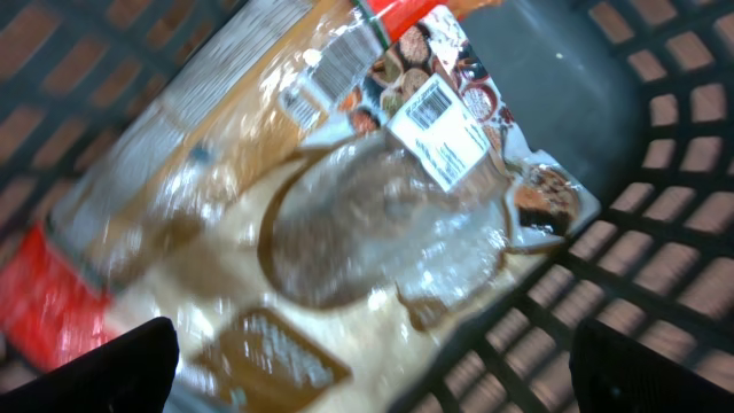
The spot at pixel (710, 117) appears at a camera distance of 7.1 inches.
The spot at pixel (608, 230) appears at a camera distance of 8.1 inches.
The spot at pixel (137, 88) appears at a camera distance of 6.9 inches.
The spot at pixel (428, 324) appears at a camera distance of 8.7 inches.
